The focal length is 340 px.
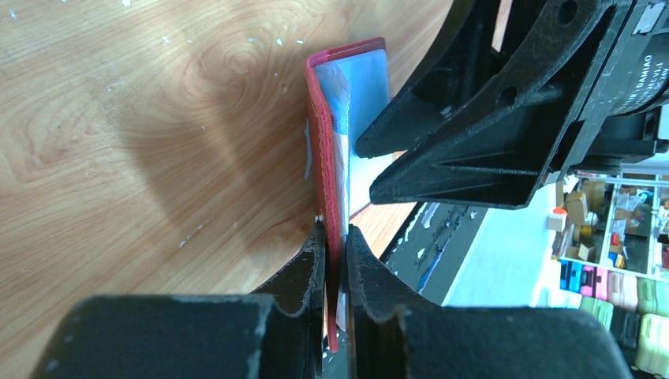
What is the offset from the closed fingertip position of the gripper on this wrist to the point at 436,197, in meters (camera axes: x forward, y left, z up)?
(0.030, -0.052, 0.015)

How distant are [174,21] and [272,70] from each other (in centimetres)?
4.8

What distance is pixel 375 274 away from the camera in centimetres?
9.1

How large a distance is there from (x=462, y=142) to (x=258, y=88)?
10.0cm

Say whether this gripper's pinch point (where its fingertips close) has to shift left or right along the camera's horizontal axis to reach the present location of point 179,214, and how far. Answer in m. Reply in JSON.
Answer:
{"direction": "left", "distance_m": 0.066}

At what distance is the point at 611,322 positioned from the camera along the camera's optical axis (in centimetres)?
332.0

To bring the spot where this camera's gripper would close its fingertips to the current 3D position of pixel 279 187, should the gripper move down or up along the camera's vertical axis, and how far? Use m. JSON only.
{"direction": "up", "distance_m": 0.020}

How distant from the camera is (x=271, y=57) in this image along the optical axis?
167 millimetres

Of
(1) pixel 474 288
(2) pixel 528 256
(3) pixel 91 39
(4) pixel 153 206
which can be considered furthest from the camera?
(2) pixel 528 256

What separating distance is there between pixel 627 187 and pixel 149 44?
225.66 inches

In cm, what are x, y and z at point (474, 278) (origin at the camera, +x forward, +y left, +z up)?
(42.7, -16.8, -10.7)

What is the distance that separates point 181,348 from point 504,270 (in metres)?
0.578

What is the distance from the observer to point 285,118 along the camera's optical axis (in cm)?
17.8

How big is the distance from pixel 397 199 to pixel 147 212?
11.4cm

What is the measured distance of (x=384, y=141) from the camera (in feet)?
0.663

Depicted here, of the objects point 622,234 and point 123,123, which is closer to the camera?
point 123,123

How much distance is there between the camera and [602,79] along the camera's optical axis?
127 mm

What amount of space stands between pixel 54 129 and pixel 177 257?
2.48 inches

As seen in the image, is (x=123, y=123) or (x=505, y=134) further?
(x=505, y=134)

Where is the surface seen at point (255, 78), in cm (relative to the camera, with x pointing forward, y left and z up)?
(16.1, 4.1, 5.4)

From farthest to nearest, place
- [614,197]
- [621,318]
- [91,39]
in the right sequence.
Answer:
[614,197] → [621,318] → [91,39]

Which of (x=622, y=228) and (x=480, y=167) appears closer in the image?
(x=480, y=167)

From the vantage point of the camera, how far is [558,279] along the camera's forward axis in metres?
3.627

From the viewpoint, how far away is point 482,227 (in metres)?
0.425

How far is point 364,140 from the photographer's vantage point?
0.199 metres

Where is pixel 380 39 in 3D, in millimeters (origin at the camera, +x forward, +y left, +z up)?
(216, -25, 97)

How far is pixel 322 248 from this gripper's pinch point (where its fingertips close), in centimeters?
3.8
